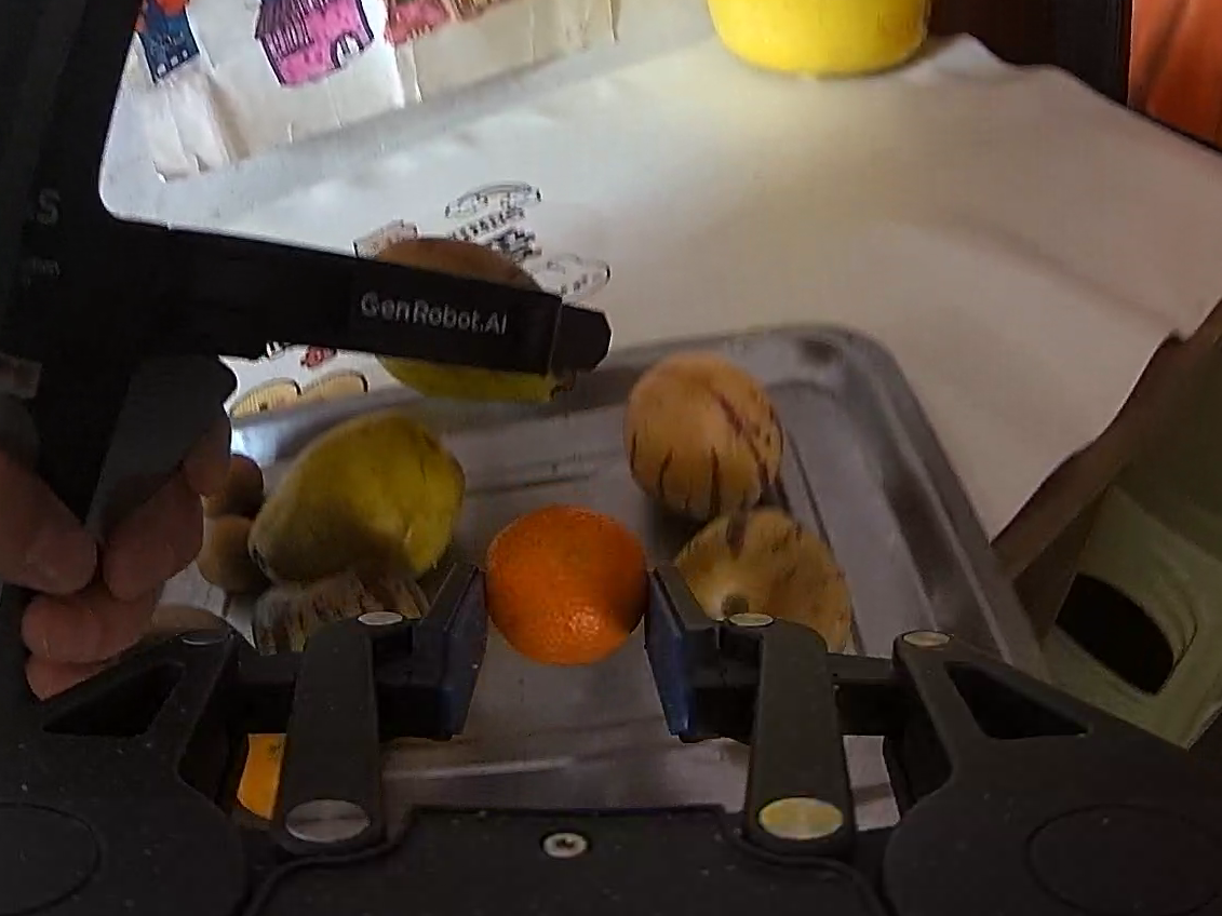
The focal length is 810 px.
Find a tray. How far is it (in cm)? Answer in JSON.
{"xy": [553, 738], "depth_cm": 20.8}
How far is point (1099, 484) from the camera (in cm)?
24.6
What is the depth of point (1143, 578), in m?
0.541
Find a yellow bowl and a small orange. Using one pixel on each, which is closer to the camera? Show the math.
Yellow bowl: at (787, 16), depth ≈ 49.3 cm
Small orange: at (565, 573), depth ≈ 13.4 cm
Compare the depths: 13.4 < 49.3
Closer: small orange
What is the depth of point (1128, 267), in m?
0.319
